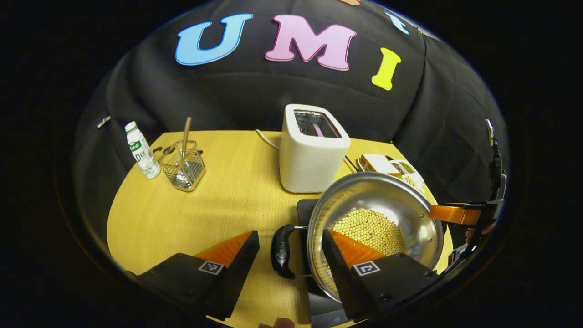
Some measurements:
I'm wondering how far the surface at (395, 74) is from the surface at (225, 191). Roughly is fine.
Around 96 cm
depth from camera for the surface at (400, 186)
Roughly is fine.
Around 24 cm
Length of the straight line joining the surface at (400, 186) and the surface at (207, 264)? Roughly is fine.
Around 32 cm
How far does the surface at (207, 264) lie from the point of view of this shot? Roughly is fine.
Around 6 cm
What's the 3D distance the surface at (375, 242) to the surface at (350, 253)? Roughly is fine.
Around 17 cm
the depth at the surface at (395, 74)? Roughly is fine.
Around 47 cm
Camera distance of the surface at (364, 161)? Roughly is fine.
Around 43 cm
